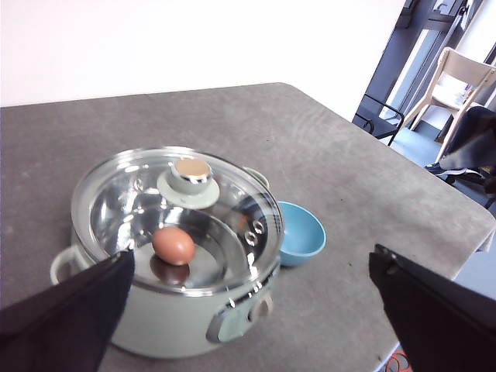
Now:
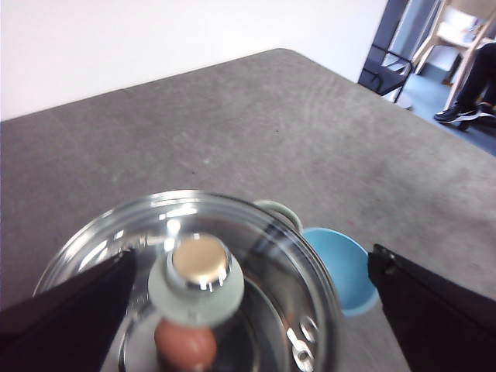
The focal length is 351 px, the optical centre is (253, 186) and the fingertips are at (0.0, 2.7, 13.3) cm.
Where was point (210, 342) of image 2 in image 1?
[191, 246]
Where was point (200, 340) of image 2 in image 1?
[184, 243]
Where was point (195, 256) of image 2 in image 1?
[189, 167]
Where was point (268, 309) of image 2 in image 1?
[232, 238]
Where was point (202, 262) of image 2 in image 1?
[193, 170]
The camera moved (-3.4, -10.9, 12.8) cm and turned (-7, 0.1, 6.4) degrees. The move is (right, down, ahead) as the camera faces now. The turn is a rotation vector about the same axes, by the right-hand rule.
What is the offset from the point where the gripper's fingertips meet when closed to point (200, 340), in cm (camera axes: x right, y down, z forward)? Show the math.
Same point in image 1: (184, 243)
Lens distortion: small
With the camera's turn undone = (184, 243) rotated by (7, -0.1, -6.4) degrees = (189, 207)
Shift in y = 207 - 340 = -133 px
Pixels from centre = 207 - 186 = 21 px
Depth = (focal length * move down - pixels from centre * move ahead) / shift = (351 * (-10.9) - 21 * 12.8) / (-133) = (-3825.9 - 268.8) / (-133) = -4094.7 / (-133) = 30.8 cm
Right of the camera = (x - centre x) * depth / focal length = (200 - 253) * 30.8 / 351 = -4.7 cm
Down from the camera = (y - centre y) * depth / focal length = (340 - 186) * 30.8 / 351 = 13.5 cm
Offset = (right, down, depth) - fingertips = (-4.7, 13.5, 30.8) - (0.0, 2.7, 13.3) = (-4.7, 10.8, 17.5) cm
Between the fingers? no
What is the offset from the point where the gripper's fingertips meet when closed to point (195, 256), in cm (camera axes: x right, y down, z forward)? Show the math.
Same point in image 1: (189, 167)
Lens distortion: small
With the camera's turn undone = (189, 167) rotated by (7, -0.1, -6.4) degrees = (183, 131)
Shift in y = 131 - 256 = -125 px
Pixels from centre = 131 - 186 = -55 px
Depth = (focal length * move down - pixels from centre * move ahead) / shift = (351 * (-10.9) - (-55) * 12.8) / (-125) = (-3825.9 - (-704)) / (-125) = -3121.9 / (-125) = 25.0 cm
Right of the camera = (x - centre x) * depth / focal length = (195 - 253) * 25.0 / 351 = -4.1 cm
Down from the camera = (y - centre y) * depth / focal length = (256 - 186) * 25.0 / 351 = 5.0 cm
Offset = (right, down, depth) - fingertips = (-4.1, 5.0, 25.0) - (0.0, 2.7, 13.3) = (-4.1, 2.3, 11.7) cm
Between the fingers? no
